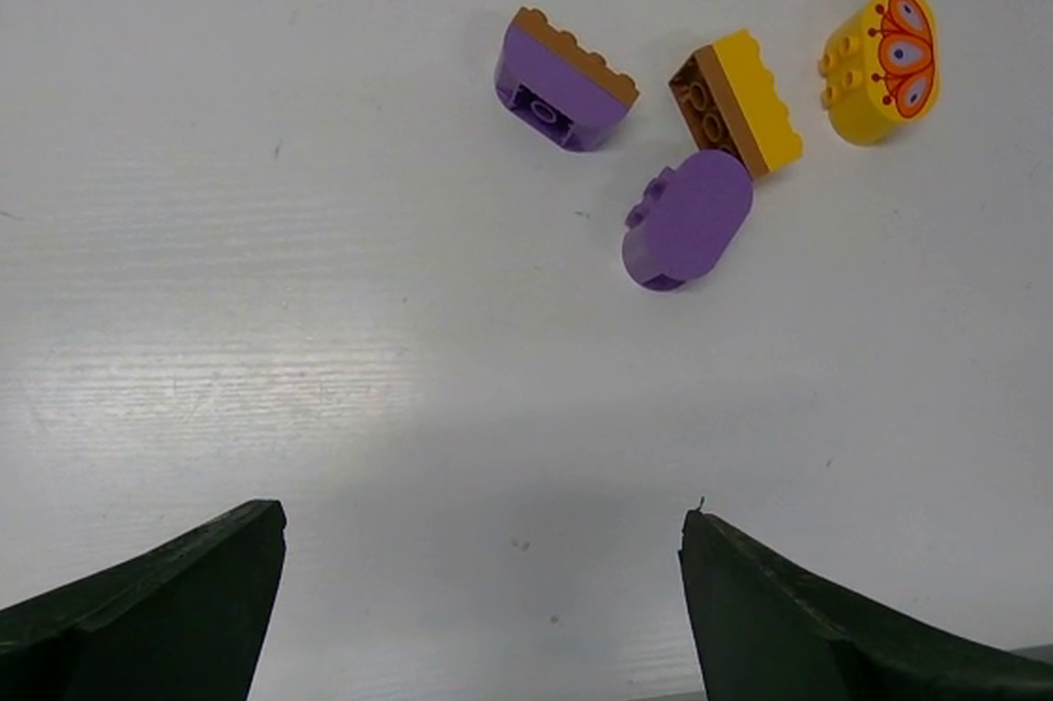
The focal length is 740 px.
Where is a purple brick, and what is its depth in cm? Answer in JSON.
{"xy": [564, 83], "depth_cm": 31.8}
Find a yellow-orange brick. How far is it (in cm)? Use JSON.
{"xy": [742, 102], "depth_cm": 33.1}
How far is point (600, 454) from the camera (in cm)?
35.6
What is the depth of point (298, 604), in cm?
33.6
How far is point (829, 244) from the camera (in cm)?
37.2
